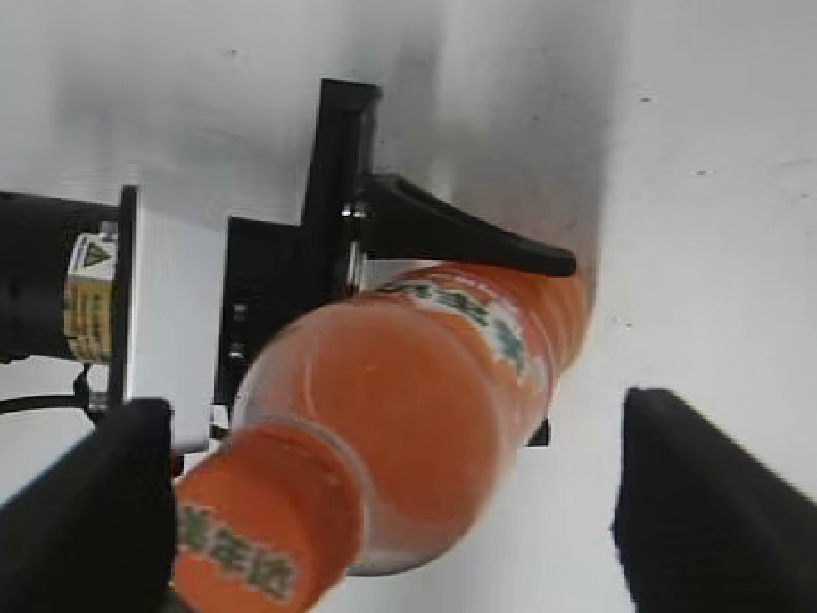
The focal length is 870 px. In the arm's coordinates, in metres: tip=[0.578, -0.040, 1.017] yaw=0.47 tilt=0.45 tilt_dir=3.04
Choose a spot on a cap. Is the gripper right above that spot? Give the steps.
Cap: pixel (268, 533)
Going straight down, the gripper lands at: (619, 228)
Gap right in the picture ≈ -0.022 m
Gap up in the picture ≈ -0.016 m
Picture right, in the arm's axes = (cos(yaw), sin(yaw)) = (cos(0.47), sin(0.47)) = (0.892, 0.453)
Picture up, in the arm's axes = (-sin(yaw), cos(yaw)) = (-0.453, 0.892)
Move = gap right × picture right + gap up × picture up = -0.022 × (0.892, 0.453) + (-0.016) × (-0.453, 0.892) = (-0.012, -0.024) m
Target = tip + move = (0.578, -0.040) + (-0.012, -0.024) = (0.566, -0.064) m
Length of the move = √((-0.012)² + (-0.024)²) = 0.027 m
Lined up (within 0.02 m)? 0.027 ≥ 0.02, so no
